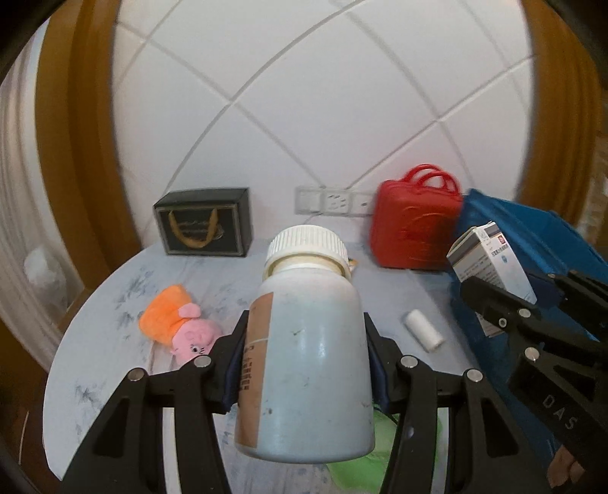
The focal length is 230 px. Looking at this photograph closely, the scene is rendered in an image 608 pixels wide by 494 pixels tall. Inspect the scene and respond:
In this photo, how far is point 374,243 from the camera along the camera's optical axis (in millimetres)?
619

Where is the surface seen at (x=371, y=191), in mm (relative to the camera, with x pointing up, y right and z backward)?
(194, 199, -651)

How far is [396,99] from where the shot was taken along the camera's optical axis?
1.623 ft

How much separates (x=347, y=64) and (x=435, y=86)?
0.262m

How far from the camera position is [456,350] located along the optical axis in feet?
1.295

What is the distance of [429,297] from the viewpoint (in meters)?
0.529

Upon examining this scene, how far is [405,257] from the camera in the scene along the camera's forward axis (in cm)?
59.1

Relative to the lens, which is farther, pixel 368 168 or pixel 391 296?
pixel 368 168

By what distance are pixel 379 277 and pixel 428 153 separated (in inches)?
15.77

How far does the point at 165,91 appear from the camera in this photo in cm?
46.9

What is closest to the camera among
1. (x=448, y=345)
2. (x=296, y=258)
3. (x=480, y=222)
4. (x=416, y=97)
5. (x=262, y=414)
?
(x=262, y=414)

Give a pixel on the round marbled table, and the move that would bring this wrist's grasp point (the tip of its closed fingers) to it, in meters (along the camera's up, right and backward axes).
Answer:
(114, 304), offset (-0.094, -0.512, -0.341)

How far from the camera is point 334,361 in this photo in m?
0.069

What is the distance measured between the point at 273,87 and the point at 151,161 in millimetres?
447

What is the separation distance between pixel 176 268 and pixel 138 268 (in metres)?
0.146

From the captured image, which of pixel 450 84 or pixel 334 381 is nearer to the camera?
pixel 334 381

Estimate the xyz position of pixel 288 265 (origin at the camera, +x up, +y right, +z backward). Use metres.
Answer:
(-0.004, -0.006, -0.095)

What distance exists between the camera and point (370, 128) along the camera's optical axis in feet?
1.806

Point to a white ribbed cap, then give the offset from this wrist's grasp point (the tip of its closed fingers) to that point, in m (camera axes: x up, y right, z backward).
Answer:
[306,246], offset (0.039, 0.002, 0.035)
